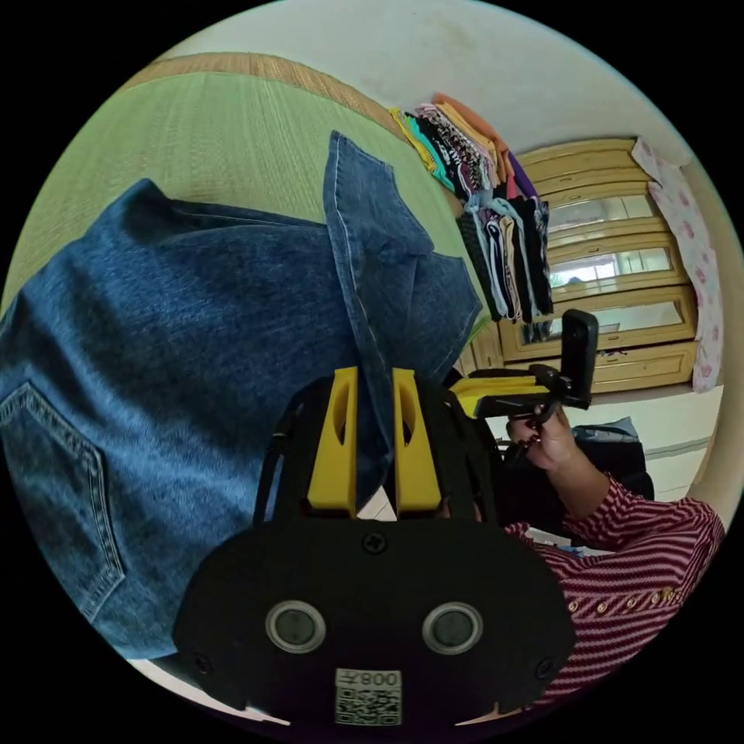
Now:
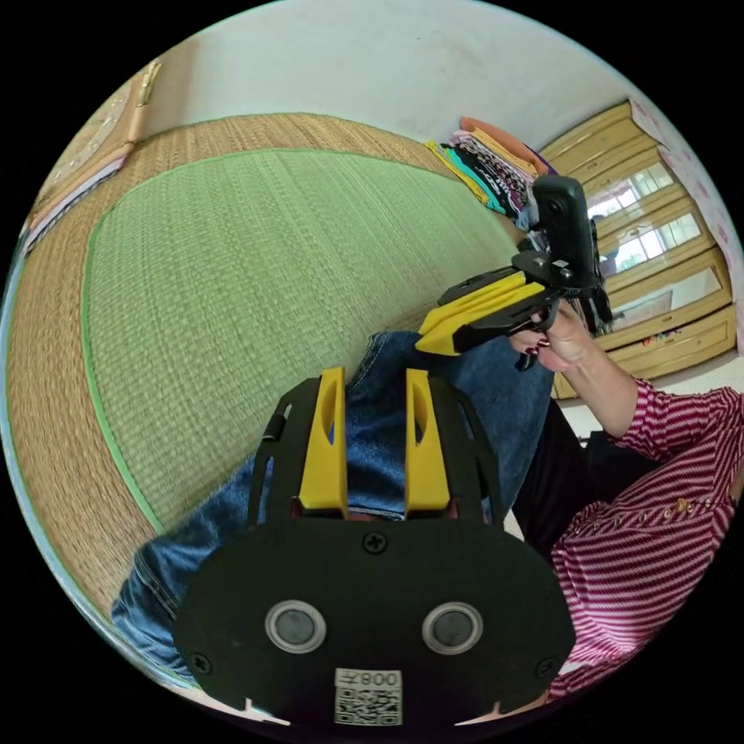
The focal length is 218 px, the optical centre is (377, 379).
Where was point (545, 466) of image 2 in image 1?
hidden
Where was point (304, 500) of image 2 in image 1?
on the gripper
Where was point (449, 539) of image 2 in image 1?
on the gripper
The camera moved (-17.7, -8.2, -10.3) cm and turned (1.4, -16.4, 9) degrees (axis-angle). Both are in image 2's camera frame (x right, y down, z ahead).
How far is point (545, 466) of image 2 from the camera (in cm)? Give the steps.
In image 1: hidden, so can't triangulate
Depth by eye ~ 35.3 cm
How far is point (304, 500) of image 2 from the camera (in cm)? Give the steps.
In image 1: it moves with the camera, so can't triangulate
Depth by eye ~ 6.3 cm
